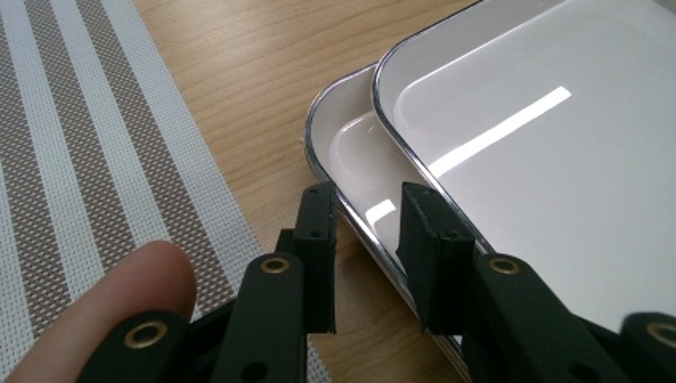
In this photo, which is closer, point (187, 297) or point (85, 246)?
point (187, 297)

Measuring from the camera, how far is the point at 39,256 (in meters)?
0.12

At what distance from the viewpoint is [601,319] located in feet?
0.33

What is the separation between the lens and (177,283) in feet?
0.23

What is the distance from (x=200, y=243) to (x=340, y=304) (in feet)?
0.17

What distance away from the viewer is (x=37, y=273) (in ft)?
0.37

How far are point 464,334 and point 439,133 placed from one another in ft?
0.31

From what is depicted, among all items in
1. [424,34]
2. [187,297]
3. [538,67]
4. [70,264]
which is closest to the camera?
[187,297]

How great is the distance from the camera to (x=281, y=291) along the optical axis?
6.1 centimetres

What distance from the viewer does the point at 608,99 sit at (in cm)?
16.1

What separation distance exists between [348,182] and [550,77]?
0.12 m

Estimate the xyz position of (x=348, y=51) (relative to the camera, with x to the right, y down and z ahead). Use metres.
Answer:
(0.005, -0.071, 0.176)

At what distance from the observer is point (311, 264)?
7.3 centimetres

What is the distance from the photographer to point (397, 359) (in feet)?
0.36

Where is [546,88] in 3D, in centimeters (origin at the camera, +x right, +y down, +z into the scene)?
(9.8, -4.9, 16.2)

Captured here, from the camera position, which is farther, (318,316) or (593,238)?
(593,238)

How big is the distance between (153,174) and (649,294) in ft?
0.61
